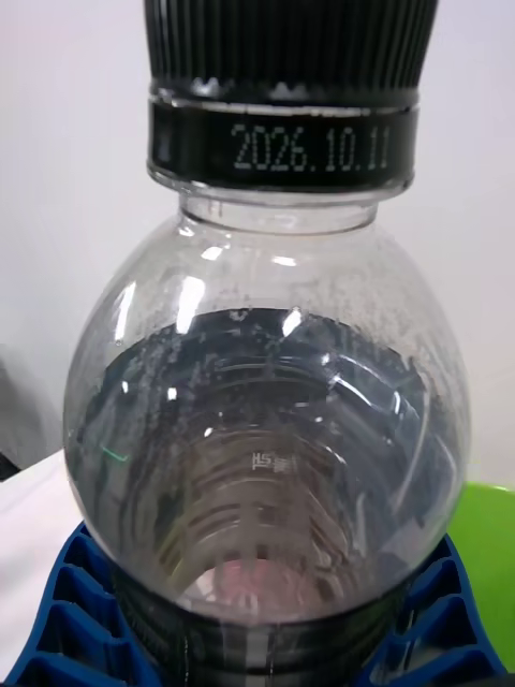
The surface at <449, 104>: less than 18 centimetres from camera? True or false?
false

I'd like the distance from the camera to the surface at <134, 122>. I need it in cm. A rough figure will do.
64 centimetres

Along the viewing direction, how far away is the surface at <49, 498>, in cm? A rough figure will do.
85 centimetres

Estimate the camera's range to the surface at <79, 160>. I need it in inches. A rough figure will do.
31 inches

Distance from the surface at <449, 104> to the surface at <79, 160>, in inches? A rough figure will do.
26 inches

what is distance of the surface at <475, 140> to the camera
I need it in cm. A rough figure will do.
36 centimetres

